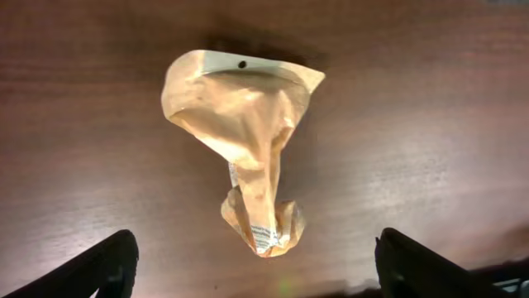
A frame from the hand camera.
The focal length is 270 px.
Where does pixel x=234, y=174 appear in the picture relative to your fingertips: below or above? above
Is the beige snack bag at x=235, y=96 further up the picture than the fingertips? yes
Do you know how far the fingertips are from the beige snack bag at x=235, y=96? 6.1 inches
